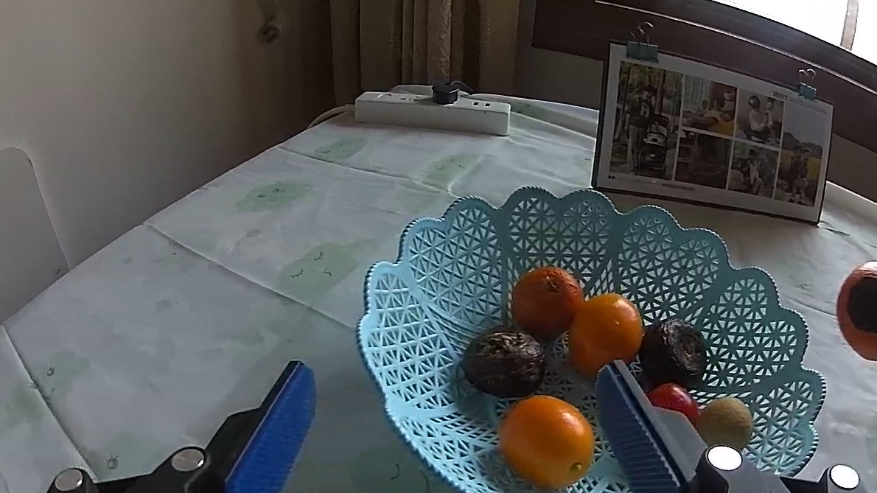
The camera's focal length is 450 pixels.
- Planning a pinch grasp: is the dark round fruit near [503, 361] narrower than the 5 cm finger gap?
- Yes
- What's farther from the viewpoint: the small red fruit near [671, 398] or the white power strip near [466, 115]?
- The white power strip
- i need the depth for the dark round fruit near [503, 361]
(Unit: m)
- 0.200 m
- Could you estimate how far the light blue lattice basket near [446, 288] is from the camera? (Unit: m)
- 0.241 m
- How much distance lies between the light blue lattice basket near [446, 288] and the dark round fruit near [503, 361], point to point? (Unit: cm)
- 5.7 cm
